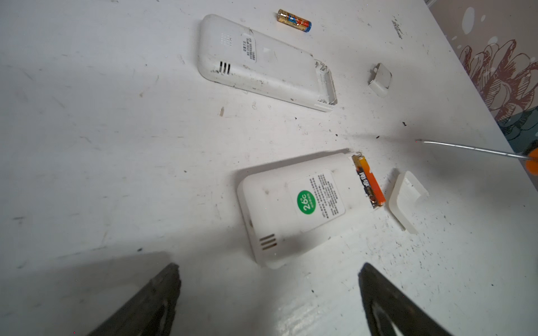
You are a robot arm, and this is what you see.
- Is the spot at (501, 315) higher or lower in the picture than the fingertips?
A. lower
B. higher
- A. lower
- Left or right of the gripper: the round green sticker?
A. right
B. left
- A. right
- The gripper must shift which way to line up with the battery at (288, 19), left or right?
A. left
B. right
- B. right
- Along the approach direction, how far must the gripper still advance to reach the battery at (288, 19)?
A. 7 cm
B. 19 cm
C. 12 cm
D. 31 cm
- B. 19 cm
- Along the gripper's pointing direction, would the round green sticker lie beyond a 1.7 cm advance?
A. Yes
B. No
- A. Yes
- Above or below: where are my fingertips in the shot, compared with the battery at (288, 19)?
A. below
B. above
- A. below
